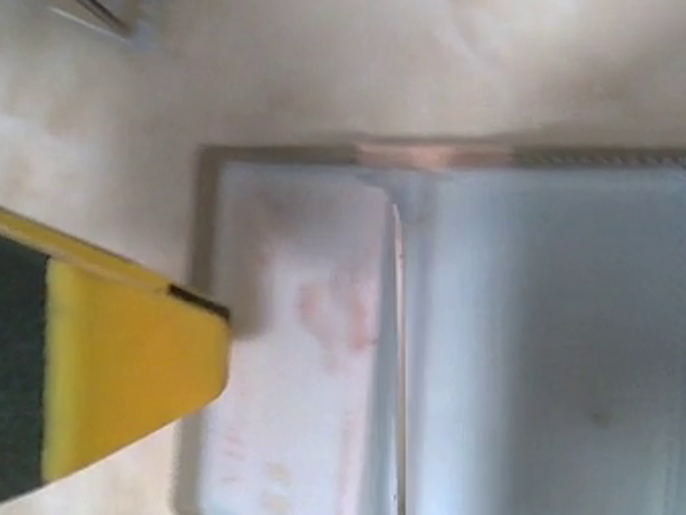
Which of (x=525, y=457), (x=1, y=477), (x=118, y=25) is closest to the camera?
(x=1, y=477)

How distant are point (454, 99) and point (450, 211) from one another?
0.026m

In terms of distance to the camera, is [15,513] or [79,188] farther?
[15,513]

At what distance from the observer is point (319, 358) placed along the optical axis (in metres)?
0.185

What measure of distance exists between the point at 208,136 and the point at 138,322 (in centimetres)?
10.2

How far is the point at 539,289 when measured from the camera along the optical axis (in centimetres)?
14.4

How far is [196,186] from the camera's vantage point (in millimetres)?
232

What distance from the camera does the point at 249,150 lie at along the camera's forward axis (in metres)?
0.216

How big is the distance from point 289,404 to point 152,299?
6.4 cm

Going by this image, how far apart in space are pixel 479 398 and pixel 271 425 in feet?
0.210

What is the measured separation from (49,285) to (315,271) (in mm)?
72

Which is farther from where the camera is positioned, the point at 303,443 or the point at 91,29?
the point at 91,29

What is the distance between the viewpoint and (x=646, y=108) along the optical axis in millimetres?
139

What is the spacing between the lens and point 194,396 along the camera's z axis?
0.148 meters

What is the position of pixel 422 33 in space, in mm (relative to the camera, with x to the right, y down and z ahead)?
(18, -49, 175)

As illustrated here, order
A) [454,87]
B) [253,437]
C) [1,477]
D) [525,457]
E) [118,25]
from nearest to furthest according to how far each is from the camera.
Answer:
[1,477] → [525,457] → [454,87] → [253,437] → [118,25]

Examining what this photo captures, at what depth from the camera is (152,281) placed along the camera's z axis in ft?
0.618

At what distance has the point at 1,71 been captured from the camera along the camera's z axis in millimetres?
322

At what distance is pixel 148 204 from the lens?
9.83 inches

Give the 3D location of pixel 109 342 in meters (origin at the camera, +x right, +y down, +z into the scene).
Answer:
(-0.038, 0.014, 0.132)

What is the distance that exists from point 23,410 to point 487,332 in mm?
82

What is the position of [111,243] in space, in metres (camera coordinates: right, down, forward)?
(-0.075, -0.004, 0.263)
